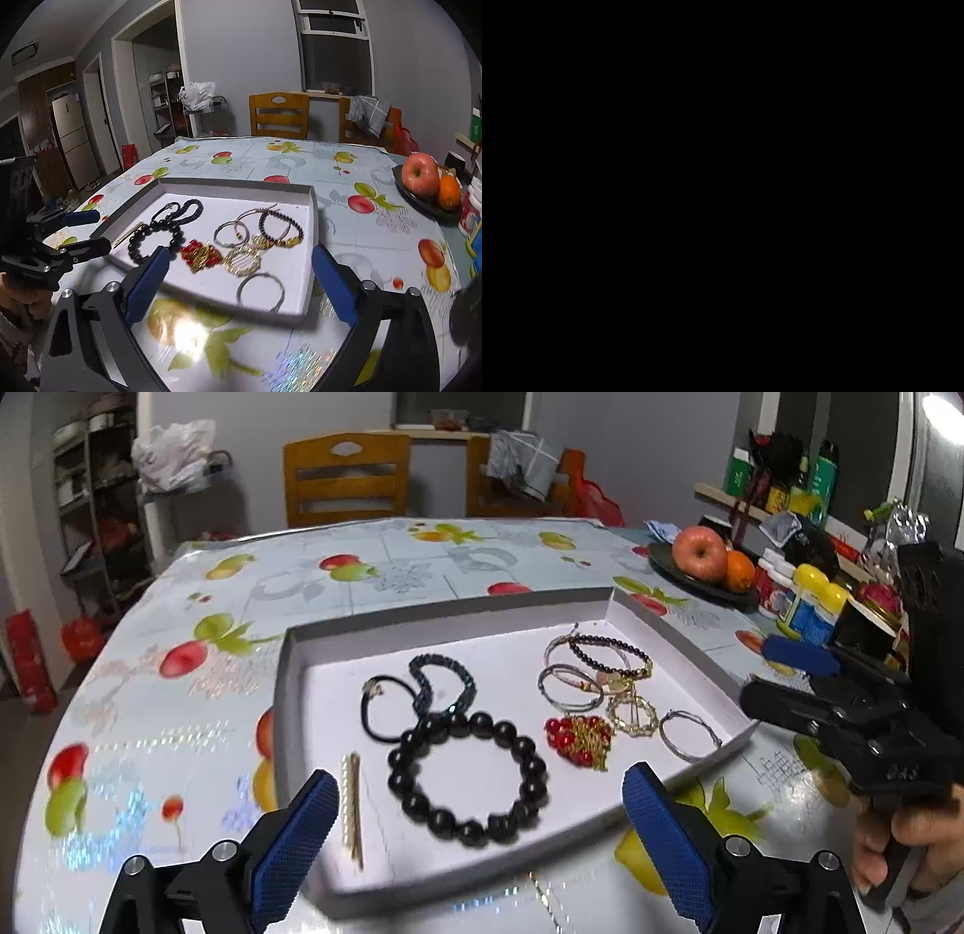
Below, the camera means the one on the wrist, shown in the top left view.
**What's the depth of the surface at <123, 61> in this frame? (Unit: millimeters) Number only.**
1542

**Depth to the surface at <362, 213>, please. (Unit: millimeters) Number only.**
250

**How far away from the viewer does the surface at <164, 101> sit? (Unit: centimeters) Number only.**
220.4

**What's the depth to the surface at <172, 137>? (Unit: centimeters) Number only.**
249.7

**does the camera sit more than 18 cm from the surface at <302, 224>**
yes

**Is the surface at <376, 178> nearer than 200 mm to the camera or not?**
no

